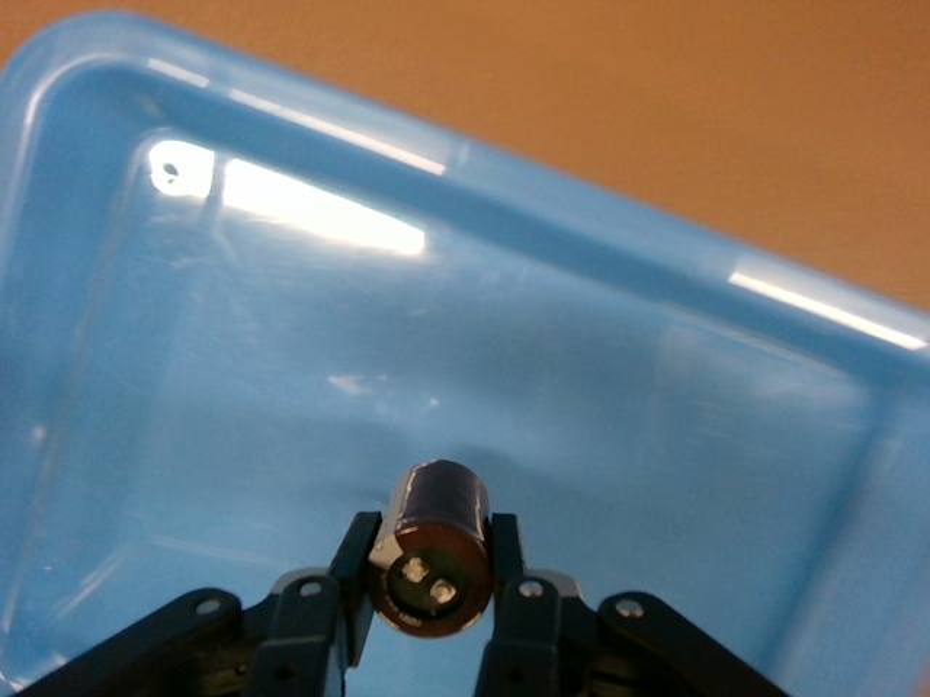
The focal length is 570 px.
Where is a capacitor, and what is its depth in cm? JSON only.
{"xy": [432, 549], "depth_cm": 12.7}
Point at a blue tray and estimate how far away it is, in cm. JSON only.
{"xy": [438, 334], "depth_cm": 19.8}
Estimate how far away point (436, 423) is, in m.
0.203
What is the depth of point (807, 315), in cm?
17.6
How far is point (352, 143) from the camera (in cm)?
16.3
